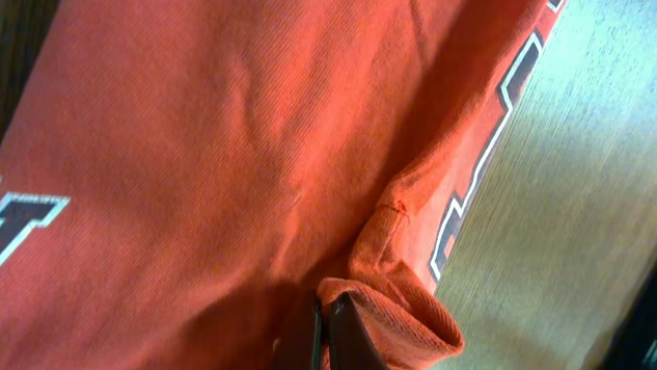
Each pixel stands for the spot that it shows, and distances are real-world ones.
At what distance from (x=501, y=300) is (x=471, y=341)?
0.03m

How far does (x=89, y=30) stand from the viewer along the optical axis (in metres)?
0.07

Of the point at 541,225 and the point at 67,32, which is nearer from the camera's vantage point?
the point at 67,32

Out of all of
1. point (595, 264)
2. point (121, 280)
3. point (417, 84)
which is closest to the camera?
point (121, 280)

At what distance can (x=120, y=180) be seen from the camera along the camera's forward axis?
0.275 ft

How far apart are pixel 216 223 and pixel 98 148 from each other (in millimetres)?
34

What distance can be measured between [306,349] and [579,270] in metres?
0.25

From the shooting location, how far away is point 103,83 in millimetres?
78

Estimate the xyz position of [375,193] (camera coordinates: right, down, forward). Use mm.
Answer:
(15, 3, 111)

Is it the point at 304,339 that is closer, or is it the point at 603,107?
the point at 304,339

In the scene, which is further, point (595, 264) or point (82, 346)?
point (595, 264)

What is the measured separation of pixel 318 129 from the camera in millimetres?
97

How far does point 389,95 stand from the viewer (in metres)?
0.11

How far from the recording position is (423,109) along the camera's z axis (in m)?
0.11

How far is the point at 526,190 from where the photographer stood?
0.601 feet

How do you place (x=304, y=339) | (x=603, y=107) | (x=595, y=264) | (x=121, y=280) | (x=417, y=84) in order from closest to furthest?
(x=304, y=339) → (x=121, y=280) → (x=417, y=84) → (x=603, y=107) → (x=595, y=264)

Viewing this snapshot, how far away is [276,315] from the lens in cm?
10.8

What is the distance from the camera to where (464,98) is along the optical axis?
11.2 centimetres

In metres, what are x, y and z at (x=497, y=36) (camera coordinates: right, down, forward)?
(0.057, -0.050, 0.114)

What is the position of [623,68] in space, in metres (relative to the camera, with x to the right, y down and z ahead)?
(0.165, -0.065, 0.186)

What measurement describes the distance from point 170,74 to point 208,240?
4.4cm

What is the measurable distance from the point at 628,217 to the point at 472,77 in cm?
21.8

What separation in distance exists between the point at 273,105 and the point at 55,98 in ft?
0.16
